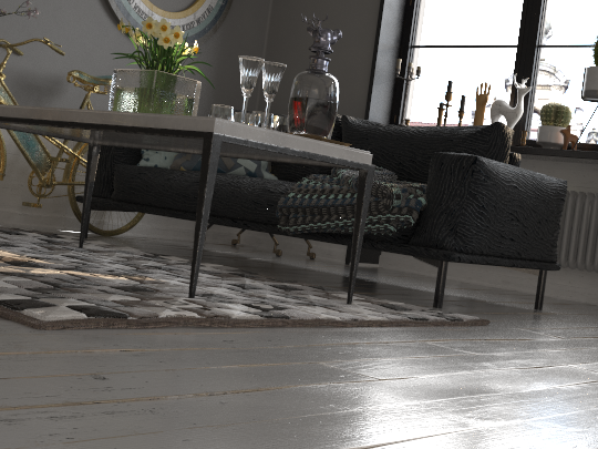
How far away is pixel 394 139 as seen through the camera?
4.46 m

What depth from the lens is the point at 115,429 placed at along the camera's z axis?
47.7 inches

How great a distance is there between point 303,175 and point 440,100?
38407 millimetres

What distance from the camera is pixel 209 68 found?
6.24m

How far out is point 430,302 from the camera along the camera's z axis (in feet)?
12.7

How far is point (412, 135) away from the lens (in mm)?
4421

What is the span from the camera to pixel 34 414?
4.04 feet

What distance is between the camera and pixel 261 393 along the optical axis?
5.15ft

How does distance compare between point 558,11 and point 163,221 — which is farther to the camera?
point 558,11

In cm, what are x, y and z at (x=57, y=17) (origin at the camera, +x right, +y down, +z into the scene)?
(-132, -113, 535)

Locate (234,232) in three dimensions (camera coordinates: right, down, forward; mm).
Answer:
(-433, 51, 6576)

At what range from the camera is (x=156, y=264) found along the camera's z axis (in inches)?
147

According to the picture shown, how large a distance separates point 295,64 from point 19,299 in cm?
452

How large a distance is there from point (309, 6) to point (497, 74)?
35.5 metres

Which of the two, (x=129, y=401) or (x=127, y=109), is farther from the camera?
(x=127, y=109)

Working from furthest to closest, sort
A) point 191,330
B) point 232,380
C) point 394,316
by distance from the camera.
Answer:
point 394,316, point 191,330, point 232,380

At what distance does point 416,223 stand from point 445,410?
88.1 inches

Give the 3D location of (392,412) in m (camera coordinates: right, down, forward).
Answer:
(0.15, 0.29, 1.53)

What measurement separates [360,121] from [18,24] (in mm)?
1916

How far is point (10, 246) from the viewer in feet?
11.8

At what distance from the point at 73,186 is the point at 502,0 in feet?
124

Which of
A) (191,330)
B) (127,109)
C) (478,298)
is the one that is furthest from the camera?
(478,298)

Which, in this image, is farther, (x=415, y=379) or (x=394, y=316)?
(x=394, y=316)
